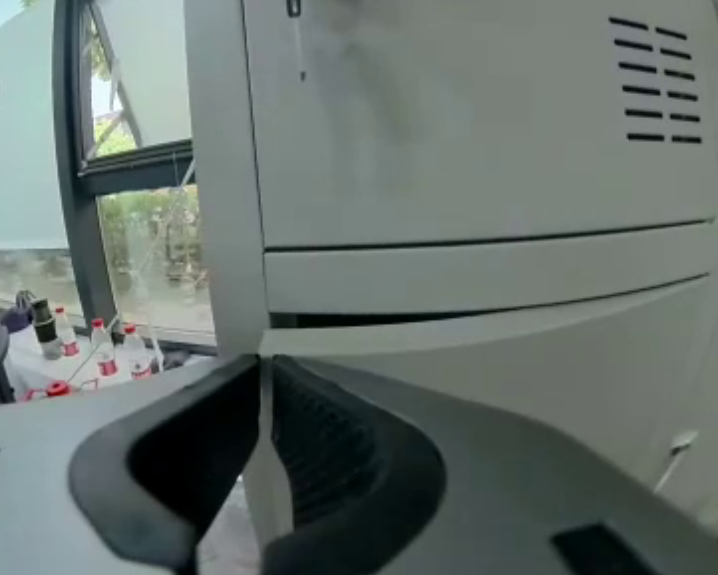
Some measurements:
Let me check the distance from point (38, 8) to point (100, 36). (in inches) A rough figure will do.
Around 16 inches.
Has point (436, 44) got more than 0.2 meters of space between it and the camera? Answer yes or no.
No.
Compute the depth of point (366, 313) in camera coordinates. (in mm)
Around 137 millimeters.
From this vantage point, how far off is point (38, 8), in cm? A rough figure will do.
Around 40 centimeters.
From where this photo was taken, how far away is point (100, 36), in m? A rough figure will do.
Around 0.57 meters.
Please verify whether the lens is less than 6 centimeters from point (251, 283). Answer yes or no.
No.
